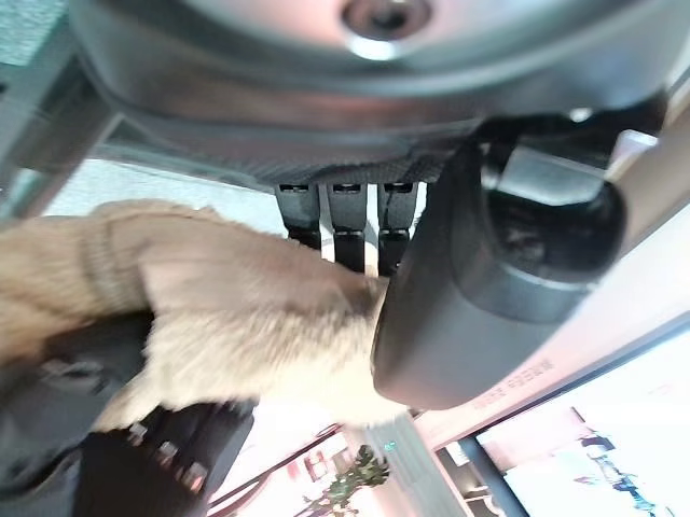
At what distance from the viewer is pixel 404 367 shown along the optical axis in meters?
0.092

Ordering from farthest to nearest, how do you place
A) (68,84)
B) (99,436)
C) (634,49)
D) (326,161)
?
(68,84), (99,436), (326,161), (634,49)

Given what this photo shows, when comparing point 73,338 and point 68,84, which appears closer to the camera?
point 73,338

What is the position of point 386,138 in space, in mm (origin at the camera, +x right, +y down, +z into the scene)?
(5, -26, 64)

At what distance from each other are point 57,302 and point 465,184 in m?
0.117

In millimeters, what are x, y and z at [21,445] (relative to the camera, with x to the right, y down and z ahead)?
(-83, 42, 78)

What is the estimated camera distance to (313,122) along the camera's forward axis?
0.062 m

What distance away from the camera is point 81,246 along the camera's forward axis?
0.100 m

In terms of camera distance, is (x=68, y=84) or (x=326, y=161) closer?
(x=326, y=161)

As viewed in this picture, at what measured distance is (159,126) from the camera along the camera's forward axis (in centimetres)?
6.7

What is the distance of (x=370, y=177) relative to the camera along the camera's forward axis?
88mm

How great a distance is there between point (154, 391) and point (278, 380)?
38mm

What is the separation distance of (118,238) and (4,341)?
3.9 centimetres

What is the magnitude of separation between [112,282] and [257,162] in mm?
66

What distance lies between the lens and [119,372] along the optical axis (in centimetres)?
9.3

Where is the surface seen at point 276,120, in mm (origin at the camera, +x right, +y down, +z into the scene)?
(-16, -29, 63)

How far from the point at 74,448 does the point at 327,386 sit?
72 mm

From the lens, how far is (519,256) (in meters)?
0.057

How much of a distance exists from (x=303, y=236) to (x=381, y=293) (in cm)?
4.8

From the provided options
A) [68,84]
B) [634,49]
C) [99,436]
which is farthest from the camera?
[68,84]

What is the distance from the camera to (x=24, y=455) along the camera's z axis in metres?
0.079

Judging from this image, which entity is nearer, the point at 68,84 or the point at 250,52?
the point at 250,52

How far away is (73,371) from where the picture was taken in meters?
0.084
